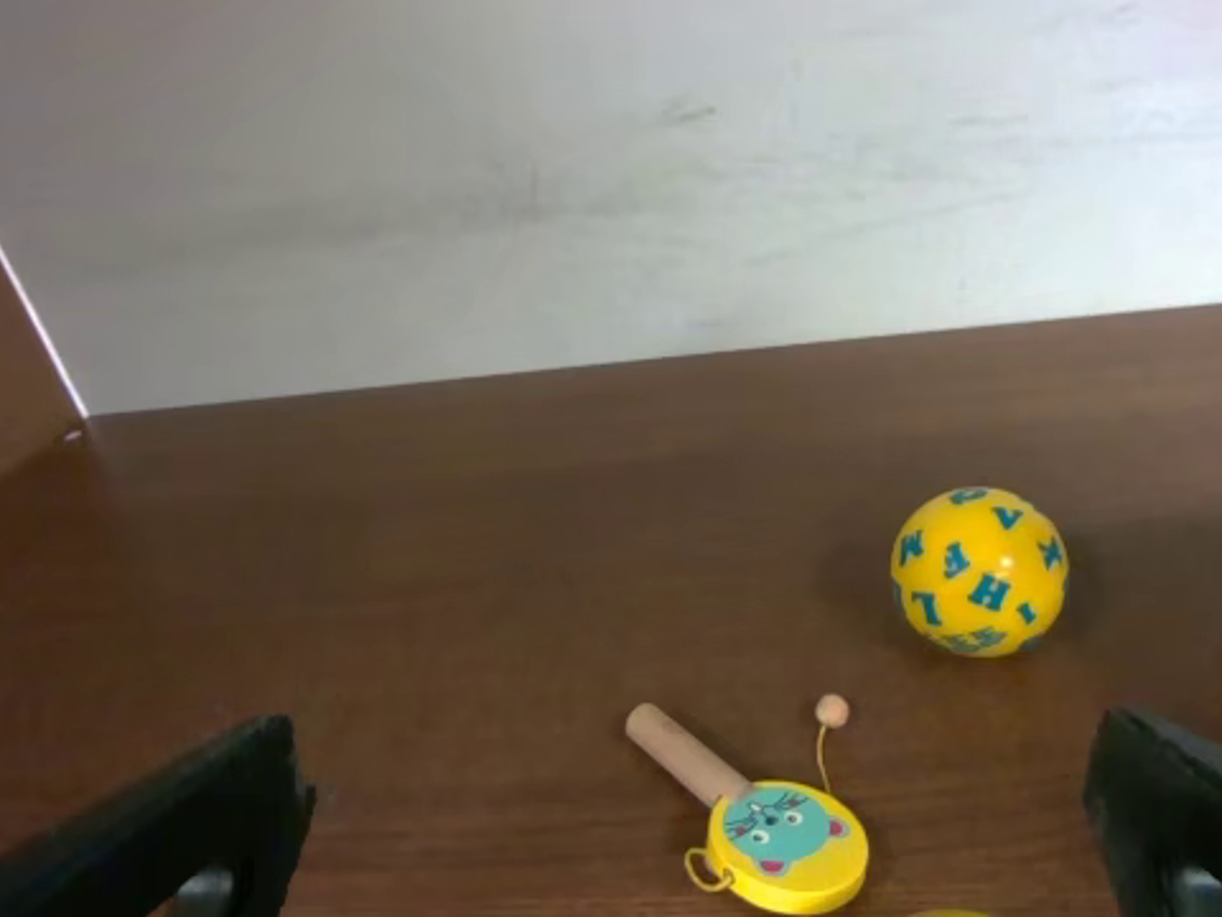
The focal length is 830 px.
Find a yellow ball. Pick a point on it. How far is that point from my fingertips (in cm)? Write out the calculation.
Where the fingertips would meet: at (699, 753), depth ≈ 9.5 cm
Yellow ball: at (976, 564), depth ≈ 31.4 cm
Ahead = object depth - fingertip depth = 31.4 - 9.5 = 21.9 cm
Right of the fingertips ≈ 10.3 cm
Down from the fingertips ≈ 0.6 cm
Distance = √(ahead² + right² + down²) = √(21.9² + 10.3² + 0.6²) = 24.2 cm
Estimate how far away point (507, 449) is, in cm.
54.6
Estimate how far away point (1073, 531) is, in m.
0.403
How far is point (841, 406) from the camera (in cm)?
54.4
